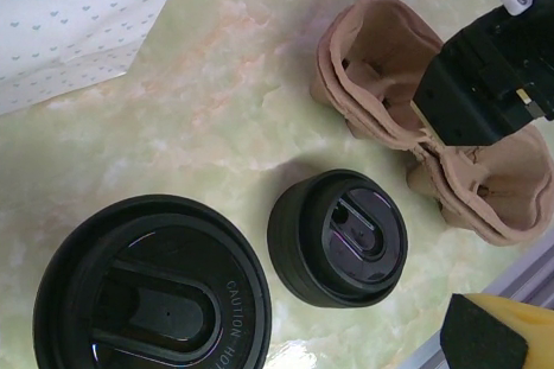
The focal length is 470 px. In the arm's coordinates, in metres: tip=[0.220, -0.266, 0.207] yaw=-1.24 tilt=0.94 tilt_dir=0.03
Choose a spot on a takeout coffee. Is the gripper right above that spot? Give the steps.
Takeout coffee: at (151, 313)
Going straight down, the gripper lands at: (139, 299)
Offset right in the image: about 0.005 m
Offset up in the image: about -0.005 m
Image right, in the arm's axes = (cos(yaw), sin(yaw)) = (cos(-1.24), sin(-1.24)) = (0.325, -0.946)
Image up, in the arm's axes = (-sin(yaw), cos(yaw)) = (0.946, 0.325)
Move = offset right * image right + offset up * image up = 0.005 * (0.325, -0.946) + (-0.005) * (0.946, 0.325) = (-0.003, -0.006) m
Target = tip + move = (0.220, -0.266) + (-0.003, -0.006) = (0.217, -0.272) m
Distance to move = sqrt((-0.003)^2 + (-0.006)^2) = 0.007 m
Lined up (within 0.02 m)? 0.007 < 0.02, so yes
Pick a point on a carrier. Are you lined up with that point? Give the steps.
Carrier: at (390, 83)
Going straight down, the gripper lands at: (139, 299)
Offset right in the image: about 0.219 m
Offset up in the image: about 0.177 m
Image right, in the arm's axes = (cos(yaw), sin(yaw)) = (cos(-1.24), sin(-1.24)) = (0.325, -0.946)
Image up, in the arm's axes = (-sin(yaw), cos(yaw)) = (0.946, 0.325)
Move = offset right * image right + offset up * image up = 0.219 * (0.325, -0.946) + 0.177 * (0.946, 0.325) = (0.239, -0.150) m
Target = tip + move = (0.220, -0.266) + (0.239, -0.150) = (0.459, -0.416) m
Distance to move = sqrt(0.239^2 + (-0.150)^2) = 0.282 m
Lined up (within 0.02 m)? 0.282 >= 0.02, so no
